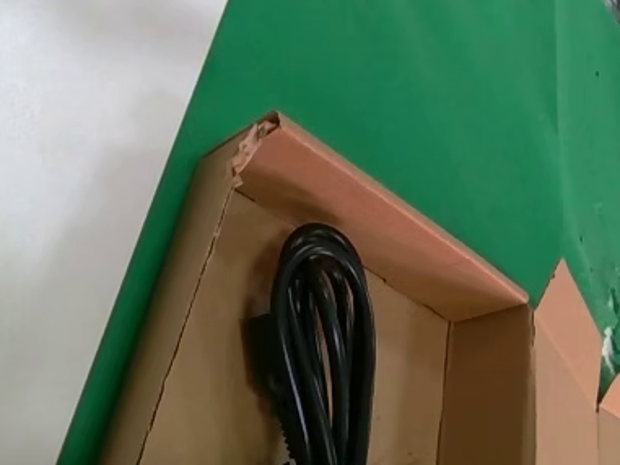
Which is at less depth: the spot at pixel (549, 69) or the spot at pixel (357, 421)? the spot at pixel (357, 421)
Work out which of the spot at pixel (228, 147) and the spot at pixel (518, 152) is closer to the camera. the spot at pixel (228, 147)
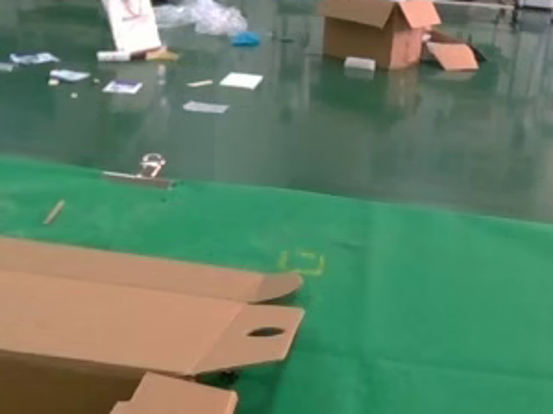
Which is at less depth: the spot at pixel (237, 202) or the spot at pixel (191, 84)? the spot at pixel (237, 202)
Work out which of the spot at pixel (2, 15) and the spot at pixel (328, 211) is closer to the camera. the spot at pixel (328, 211)
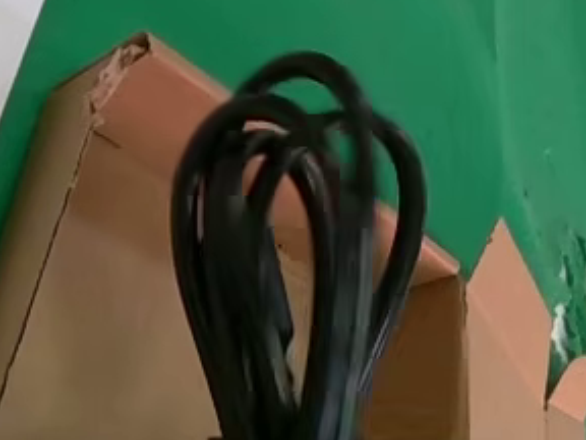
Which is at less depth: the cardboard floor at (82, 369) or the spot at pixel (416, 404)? the cardboard floor at (82, 369)
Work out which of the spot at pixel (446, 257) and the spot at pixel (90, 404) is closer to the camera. the spot at pixel (90, 404)
